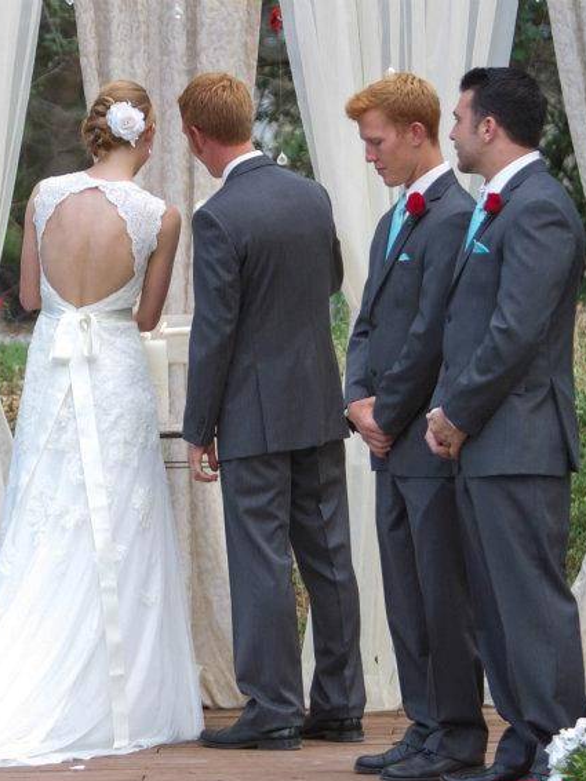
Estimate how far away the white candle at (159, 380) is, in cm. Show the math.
Opposite edges: (147, 334), (165, 429)
Real span ≈ 27.1 cm
Span in the image = √((165 − 147)² + (429 − 334)²) = 97 px
Focal length ≈ 3590 px
Distance = focal length × real span / span in the image = 3590 × 27.1 / 97 = 1003.0 cm
